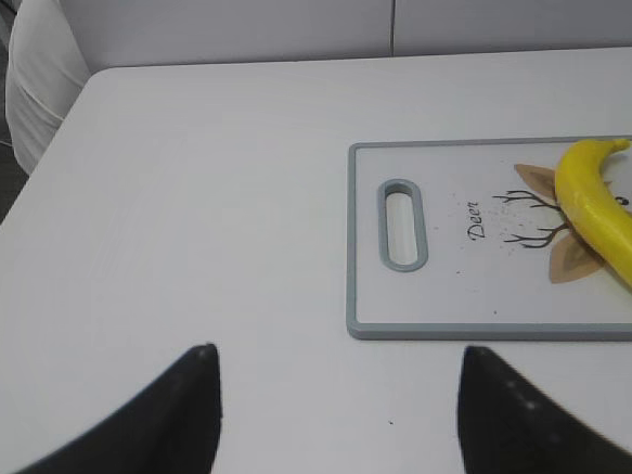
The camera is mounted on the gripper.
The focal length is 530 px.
The camera is separated from the cutting board at [455, 314] by 0.401 m.
Compared with the fingertips, the banana at [602, 217] sits off to the side by 0.208 m right.
The camera sees the banana at [602, 217] at a depth of 0.417 m.
